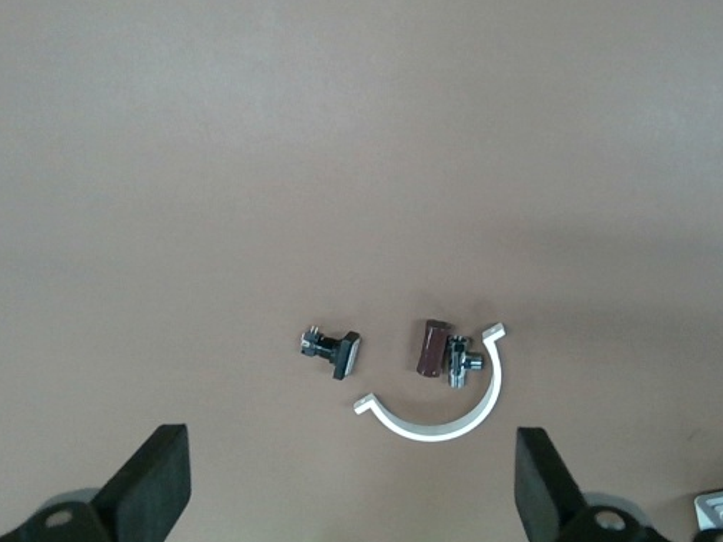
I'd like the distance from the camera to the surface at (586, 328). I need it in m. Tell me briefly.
It's 0.632 m away.
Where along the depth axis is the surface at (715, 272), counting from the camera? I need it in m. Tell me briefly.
0.605 m.
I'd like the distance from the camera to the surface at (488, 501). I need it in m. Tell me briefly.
0.693 m or so.
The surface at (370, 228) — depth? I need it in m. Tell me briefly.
About 0.630 m from the camera.
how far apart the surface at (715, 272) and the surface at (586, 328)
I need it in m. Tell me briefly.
About 0.155 m, straight-line.
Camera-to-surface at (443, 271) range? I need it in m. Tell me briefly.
I'd say 0.633 m.
